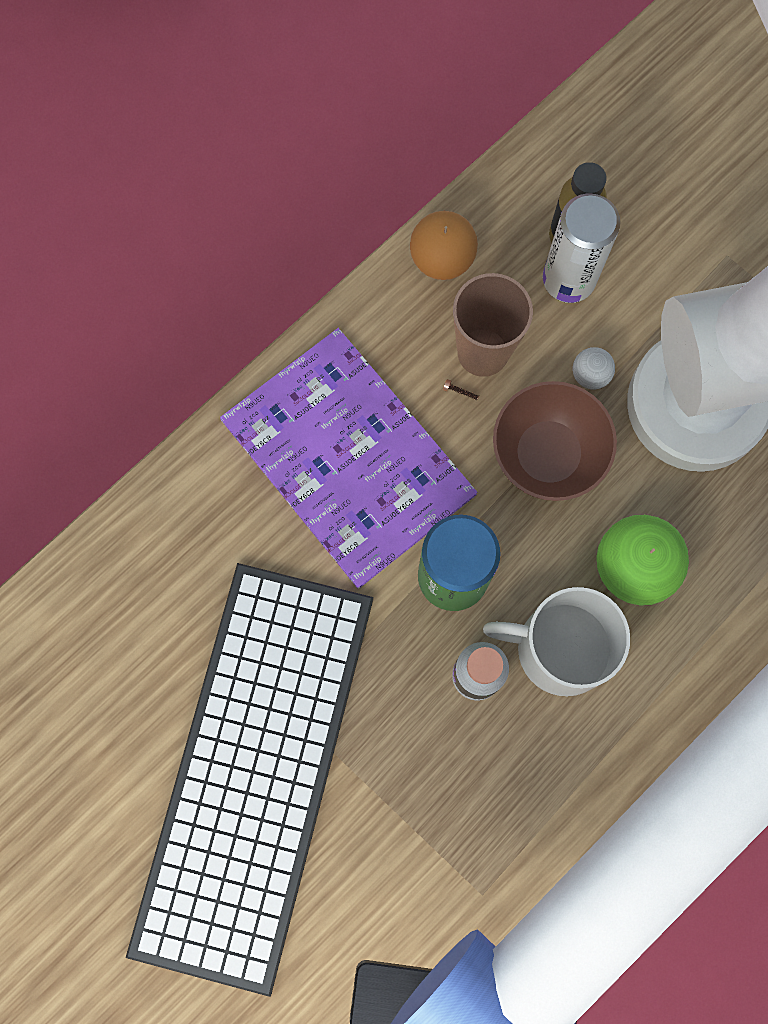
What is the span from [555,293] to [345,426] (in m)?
0.24

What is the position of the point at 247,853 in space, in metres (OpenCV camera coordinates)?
(-0.120, 0.299, 1.124)

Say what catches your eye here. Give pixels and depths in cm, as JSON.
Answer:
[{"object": "ball", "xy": [593, 368], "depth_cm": 119.9}, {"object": "keyboard", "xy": [251, 781], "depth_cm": 114.0}]

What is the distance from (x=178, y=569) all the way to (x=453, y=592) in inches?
10.87

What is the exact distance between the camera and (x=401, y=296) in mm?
1256

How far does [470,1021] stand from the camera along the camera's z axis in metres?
0.70

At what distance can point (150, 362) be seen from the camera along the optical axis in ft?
6.99

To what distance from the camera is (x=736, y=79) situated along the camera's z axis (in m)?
1.31

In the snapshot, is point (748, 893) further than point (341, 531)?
Yes

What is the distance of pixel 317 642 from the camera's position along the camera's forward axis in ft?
3.82

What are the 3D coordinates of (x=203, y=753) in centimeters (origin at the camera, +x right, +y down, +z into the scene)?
(-16.1, 21.5, 114.3)

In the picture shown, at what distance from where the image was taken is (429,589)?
112.9 centimetres

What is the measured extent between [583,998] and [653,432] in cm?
60.7

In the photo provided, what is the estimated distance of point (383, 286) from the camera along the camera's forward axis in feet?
4.13

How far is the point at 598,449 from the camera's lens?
3.942 feet

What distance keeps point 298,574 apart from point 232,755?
6.93 inches

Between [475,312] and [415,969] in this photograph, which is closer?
[415,969]

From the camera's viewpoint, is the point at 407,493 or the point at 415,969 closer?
the point at 415,969
